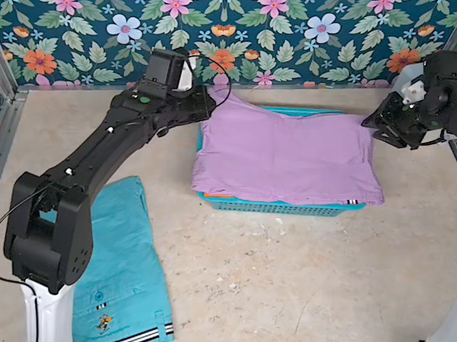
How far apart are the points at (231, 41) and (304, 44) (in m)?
0.19
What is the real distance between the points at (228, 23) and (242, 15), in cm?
4.1
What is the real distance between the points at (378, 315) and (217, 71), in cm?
71.0
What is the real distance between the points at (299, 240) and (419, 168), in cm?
37.4
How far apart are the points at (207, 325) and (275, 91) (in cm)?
65.5
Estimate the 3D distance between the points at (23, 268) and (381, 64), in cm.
103.9
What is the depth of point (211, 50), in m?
1.17
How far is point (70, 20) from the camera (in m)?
1.10
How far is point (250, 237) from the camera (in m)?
0.95
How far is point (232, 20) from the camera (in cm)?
110.0
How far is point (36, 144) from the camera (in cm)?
111.8
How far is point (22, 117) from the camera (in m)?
1.17
